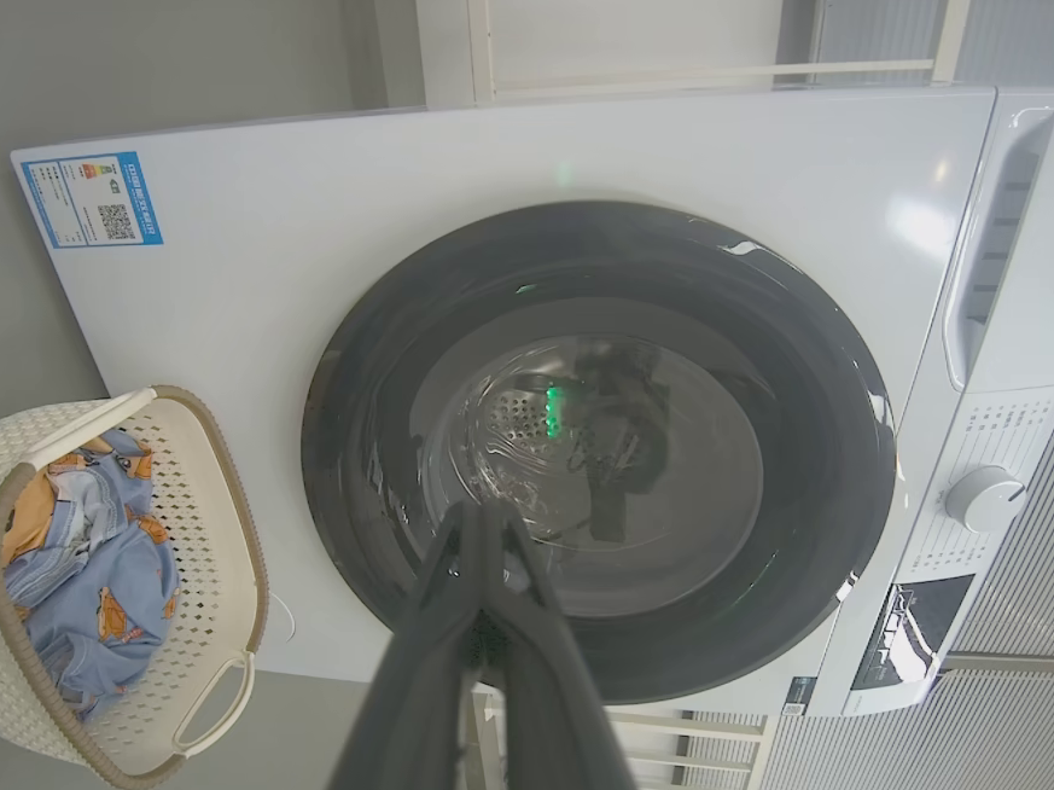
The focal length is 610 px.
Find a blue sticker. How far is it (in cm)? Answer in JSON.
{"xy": [88, 189], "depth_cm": 45.0}
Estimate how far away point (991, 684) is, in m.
1.306
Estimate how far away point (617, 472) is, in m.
0.536
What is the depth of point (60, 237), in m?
0.473
